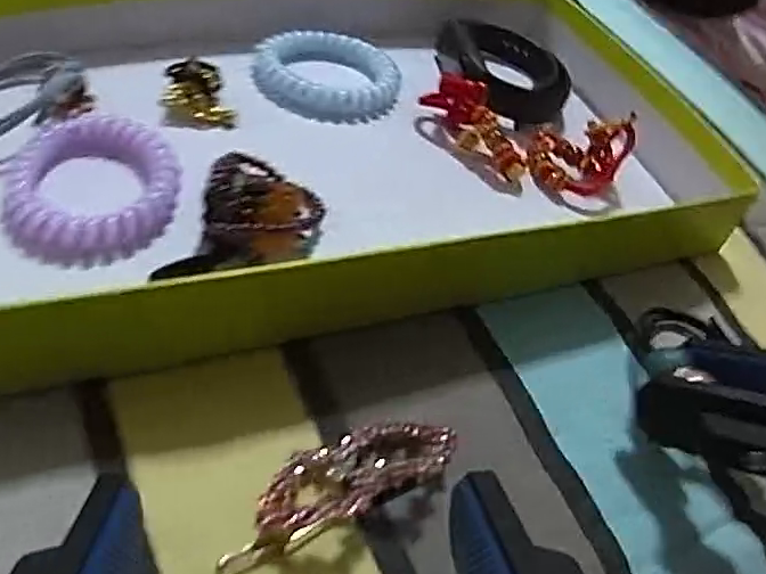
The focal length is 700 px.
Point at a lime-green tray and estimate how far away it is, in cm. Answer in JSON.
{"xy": [276, 328], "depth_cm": 16.8}
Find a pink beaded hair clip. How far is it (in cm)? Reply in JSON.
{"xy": [356, 472], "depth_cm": 15.2}
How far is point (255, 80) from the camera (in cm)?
24.5
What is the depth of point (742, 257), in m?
0.237
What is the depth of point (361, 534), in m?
0.146
